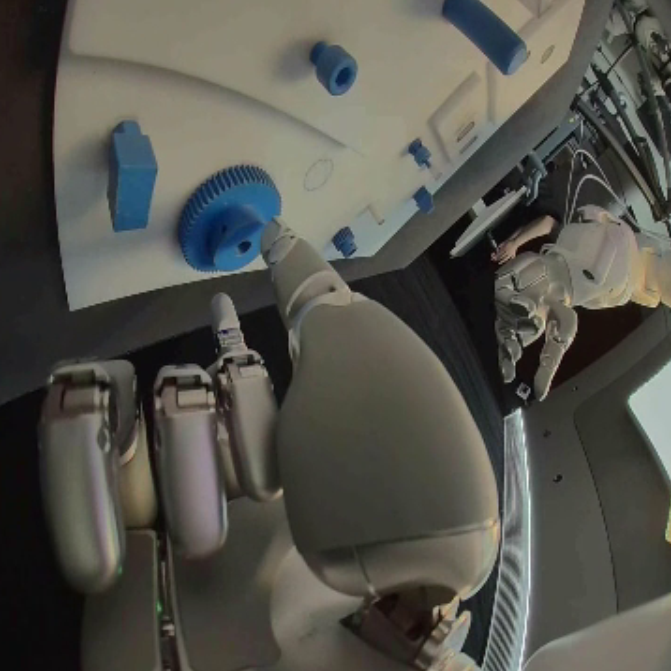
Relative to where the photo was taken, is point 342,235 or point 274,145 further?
point 342,235

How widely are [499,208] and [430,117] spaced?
1.590 m

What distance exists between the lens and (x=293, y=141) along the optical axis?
114 mm

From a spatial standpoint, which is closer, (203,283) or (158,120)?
(158,120)

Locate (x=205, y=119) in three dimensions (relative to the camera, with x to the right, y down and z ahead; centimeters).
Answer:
(-4.7, -6.7, 7.4)

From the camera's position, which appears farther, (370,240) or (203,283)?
(370,240)

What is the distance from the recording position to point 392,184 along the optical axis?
0.232m

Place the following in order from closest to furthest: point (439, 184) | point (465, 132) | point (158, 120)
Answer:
1. point (158, 120)
2. point (465, 132)
3. point (439, 184)

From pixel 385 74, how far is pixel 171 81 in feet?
0.319

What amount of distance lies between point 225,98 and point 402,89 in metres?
0.102

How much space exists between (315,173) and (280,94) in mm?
73

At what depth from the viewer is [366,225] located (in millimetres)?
285

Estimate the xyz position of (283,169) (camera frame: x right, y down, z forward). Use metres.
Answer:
(-0.027, -0.074, 0.128)

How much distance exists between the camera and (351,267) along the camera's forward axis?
15.77 inches

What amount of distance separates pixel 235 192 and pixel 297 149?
0.041 meters

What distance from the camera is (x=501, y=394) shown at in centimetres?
225.8

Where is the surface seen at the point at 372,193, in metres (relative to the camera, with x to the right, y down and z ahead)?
(0.037, -0.106, 0.225)

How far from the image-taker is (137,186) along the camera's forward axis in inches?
2.11

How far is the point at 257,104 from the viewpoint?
3.29 inches

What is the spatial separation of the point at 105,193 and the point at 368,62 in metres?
0.119

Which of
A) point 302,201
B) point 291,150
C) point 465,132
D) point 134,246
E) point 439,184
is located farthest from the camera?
point 439,184

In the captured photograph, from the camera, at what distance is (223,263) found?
4.77 inches

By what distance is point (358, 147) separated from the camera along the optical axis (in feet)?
0.457
